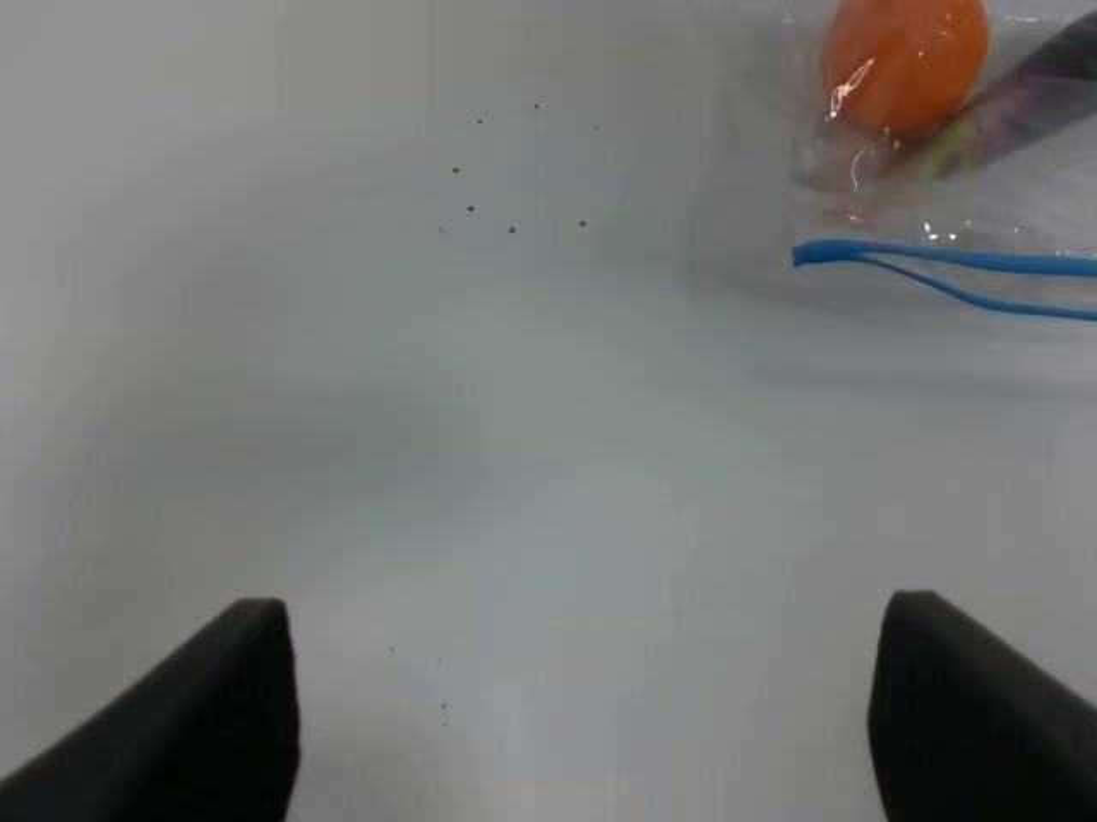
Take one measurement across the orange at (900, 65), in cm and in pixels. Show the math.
True size: about 5.8 cm
Endpoints: (821, 65), (981, 65)
Size in the image = 981 - 821 = 160 px
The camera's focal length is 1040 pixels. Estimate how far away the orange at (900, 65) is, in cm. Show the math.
Depth = focal length * true size / size in the image = 1040 * 5.8 / 160 = 37.7 cm
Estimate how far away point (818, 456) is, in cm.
35.9
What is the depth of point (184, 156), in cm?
39.8
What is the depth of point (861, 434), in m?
0.363
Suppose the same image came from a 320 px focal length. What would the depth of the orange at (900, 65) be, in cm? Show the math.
Depth = focal length * true size / size in the image = 320 * 5.8 / 160 = 11.6 cm
